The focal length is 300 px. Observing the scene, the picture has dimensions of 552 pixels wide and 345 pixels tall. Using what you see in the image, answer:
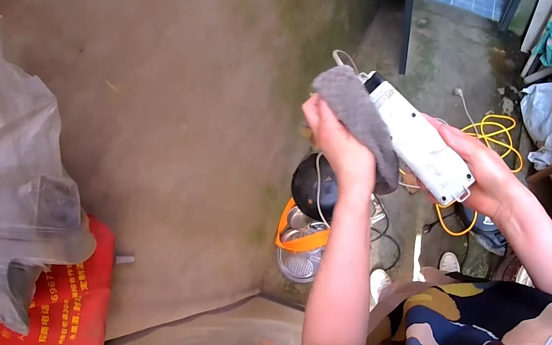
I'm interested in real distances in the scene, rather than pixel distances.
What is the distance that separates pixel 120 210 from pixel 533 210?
2.246 ft

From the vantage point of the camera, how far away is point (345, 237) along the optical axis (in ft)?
1.128

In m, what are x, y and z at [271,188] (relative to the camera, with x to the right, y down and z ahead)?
(-0.019, 0.061, 1.180)

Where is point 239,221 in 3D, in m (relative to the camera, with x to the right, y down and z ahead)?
(-0.126, 0.160, 1.010)

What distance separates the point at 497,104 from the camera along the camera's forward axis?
4.140 feet

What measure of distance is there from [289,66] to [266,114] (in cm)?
18.7

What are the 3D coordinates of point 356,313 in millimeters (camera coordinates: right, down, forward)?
(93, 174, 332)

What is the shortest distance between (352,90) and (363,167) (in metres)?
0.092

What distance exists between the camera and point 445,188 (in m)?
0.295

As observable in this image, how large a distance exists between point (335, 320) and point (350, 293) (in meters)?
0.039

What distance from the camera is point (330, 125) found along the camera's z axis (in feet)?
1.153

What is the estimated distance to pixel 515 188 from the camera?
248mm

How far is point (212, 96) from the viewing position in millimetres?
712

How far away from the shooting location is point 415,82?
1371 mm

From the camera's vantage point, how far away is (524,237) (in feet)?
0.793

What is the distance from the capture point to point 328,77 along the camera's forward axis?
1.150ft

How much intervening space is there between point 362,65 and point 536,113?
2.993 feet
